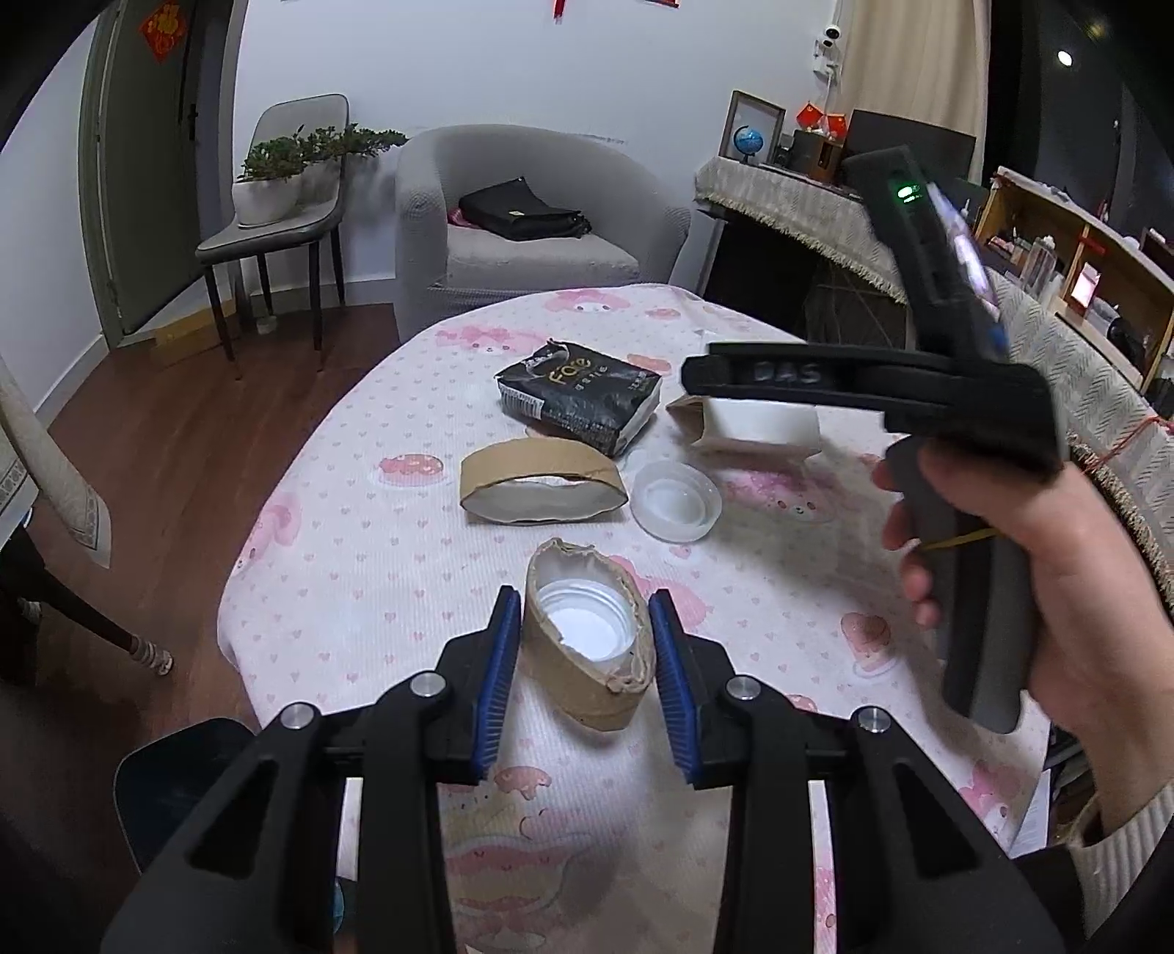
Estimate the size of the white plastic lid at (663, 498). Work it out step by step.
Physical size ≈ 4.2 cm
Edge pixels: (632, 486), (716, 519)
Size in pixels = √((716 − 632)² + (519 − 486)²) = 90 px
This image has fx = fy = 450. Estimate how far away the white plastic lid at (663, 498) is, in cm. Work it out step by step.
Distance from the camera = focal length × physical size / size in pixels = 450 × 4.2 / 90 = 21.0 cm
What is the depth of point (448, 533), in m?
0.171
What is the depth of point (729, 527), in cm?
19.9
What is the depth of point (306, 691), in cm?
11.5
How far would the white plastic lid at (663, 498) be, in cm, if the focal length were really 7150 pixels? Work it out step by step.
Distance from the camera = focal length × physical size / size in pixels = 7150 × 4.2 / 90 = 333.7 cm
